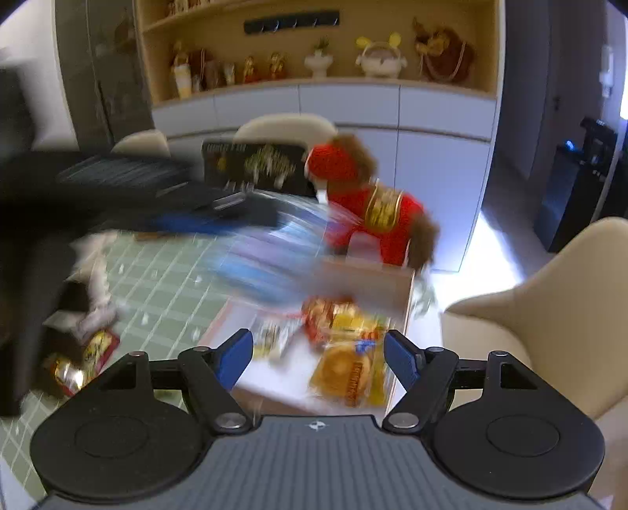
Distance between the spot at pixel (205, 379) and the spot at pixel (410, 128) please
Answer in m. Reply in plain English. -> Roughly 1.25 m.
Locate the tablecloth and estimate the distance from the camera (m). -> (165, 274), 0.46 m
